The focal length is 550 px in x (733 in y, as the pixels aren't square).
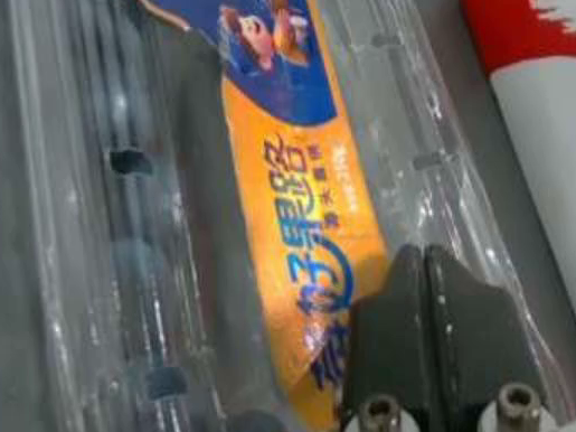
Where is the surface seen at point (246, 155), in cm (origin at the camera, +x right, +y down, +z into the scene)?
(-1.0, -1.2, 14.5)

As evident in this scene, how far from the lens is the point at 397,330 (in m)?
0.112

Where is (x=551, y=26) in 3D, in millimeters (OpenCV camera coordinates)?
(150, -81, 293)

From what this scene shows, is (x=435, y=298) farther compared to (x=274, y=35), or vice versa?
(x=274, y=35)

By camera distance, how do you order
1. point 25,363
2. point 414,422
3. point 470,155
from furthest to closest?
point 470,155 > point 25,363 > point 414,422

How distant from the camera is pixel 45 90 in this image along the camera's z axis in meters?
0.150

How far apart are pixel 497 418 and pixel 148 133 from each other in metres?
0.109

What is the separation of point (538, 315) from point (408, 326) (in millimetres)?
177

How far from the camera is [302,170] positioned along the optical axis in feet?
0.483

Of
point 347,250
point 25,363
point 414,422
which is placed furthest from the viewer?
point 347,250

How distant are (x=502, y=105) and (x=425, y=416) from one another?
0.878ft

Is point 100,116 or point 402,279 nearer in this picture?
point 402,279

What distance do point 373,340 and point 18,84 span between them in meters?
0.096

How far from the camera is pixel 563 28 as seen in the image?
11.27 inches

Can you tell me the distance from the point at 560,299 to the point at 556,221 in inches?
1.32

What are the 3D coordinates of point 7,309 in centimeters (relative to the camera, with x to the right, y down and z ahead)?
(-5.5, 1.4, 11.8)

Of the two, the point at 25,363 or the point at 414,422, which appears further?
the point at 25,363

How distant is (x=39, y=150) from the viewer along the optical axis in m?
0.139

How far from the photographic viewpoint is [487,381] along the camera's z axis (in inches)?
3.85

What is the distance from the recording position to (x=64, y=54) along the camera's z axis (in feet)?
0.519

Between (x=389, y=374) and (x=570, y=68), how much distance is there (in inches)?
9.36

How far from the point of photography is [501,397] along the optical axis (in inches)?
3.52

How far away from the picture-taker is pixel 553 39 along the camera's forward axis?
0.291 metres
